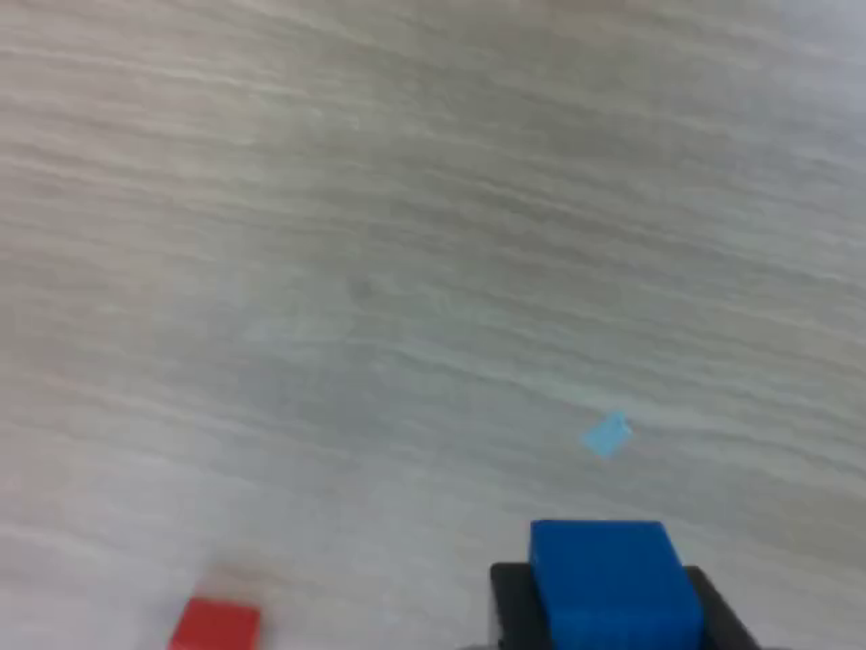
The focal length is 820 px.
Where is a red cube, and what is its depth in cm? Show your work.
Location: (211, 623)
Edge pixels: (179, 623), (259, 623)
Size in the image = 259 − 179 = 80 px
Physical size ≈ 2.6 cm
Depth = focal length × physical size / size in the image = 820 × 2.6 / 80 = 26.6 cm
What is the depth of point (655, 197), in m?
0.226
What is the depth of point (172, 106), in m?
0.223
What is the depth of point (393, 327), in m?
0.246
